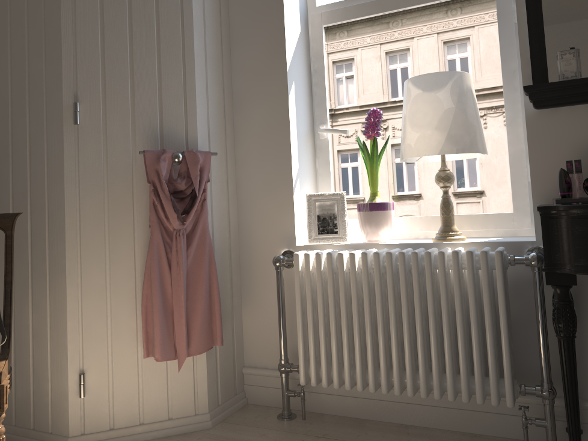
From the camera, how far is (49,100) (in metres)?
2.05

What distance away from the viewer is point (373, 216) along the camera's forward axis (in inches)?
86.5

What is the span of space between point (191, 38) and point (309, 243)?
1.00m

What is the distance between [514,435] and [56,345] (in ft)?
5.60

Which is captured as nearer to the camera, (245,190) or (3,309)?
(3,309)

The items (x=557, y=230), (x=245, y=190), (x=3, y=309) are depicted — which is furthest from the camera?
(x=245, y=190)

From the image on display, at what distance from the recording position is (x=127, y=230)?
2099mm

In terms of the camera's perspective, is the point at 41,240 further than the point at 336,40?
No

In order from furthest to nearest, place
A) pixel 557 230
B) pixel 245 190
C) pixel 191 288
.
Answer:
pixel 245 190 → pixel 191 288 → pixel 557 230

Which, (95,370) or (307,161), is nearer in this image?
(95,370)

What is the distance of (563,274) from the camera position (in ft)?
5.13

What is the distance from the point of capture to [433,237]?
7.00ft

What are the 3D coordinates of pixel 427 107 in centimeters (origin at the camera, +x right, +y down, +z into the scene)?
(51, -43, 199)

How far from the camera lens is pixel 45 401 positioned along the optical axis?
209 cm

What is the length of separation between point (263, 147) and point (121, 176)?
0.63 m

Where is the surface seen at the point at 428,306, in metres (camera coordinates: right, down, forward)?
(0.48, 0.30, 1.92)

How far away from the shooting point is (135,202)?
2.11 metres

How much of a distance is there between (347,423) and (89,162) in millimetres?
1439

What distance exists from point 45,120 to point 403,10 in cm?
160

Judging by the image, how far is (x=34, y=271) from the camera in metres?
2.11

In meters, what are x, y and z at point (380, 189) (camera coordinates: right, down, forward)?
(0.39, -0.14, 2.41)

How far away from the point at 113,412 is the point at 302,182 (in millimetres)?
1199

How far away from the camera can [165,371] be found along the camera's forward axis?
215 centimetres
